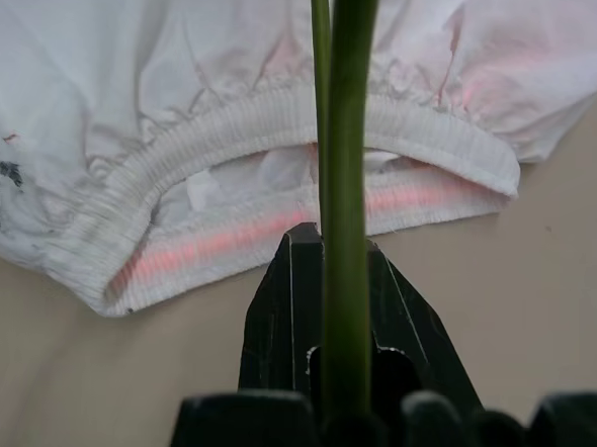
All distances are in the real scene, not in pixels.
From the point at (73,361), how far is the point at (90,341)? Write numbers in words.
one centimetre
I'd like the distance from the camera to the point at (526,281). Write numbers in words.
twenty-three centimetres
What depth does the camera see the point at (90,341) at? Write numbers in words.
eighteen centimetres
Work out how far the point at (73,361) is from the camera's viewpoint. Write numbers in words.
seventeen centimetres
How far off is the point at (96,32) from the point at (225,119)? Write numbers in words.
seven centimetres
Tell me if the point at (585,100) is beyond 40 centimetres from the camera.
no
